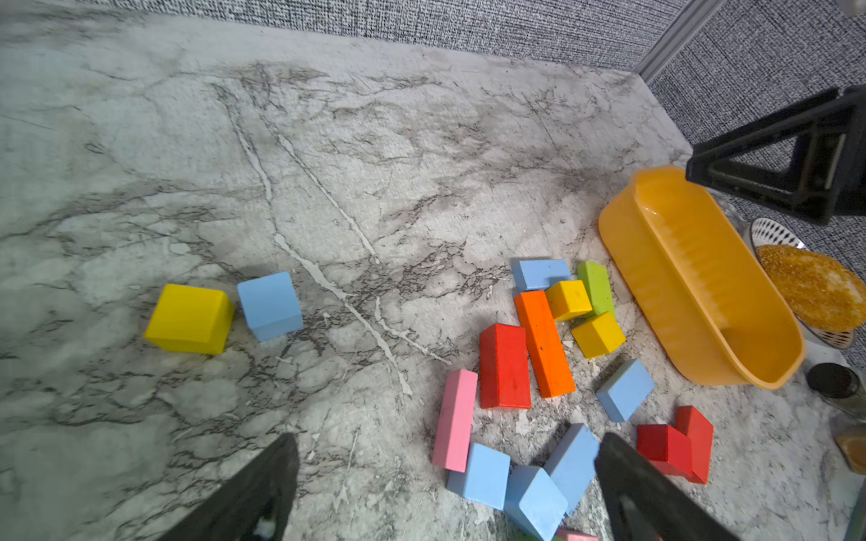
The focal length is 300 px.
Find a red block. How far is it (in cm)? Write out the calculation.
Location: (503, 339)
Edges: (480, 366), (528, 365)
Size in the image = √((528 − 480)² + (366 − 365)²) = 48 px
Actual size ≈ 3.6 cm
Distance from the camera = focal length × actual size / size in the image = 300 × 3.6 / 48 = 22.5 cm
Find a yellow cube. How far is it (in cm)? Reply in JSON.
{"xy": [600, 336], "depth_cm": 27.4}
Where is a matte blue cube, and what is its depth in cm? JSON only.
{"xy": [269, 299], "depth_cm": 18.5}
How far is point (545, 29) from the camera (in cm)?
49.0
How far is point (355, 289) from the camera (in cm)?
23.7
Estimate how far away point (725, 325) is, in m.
0.39
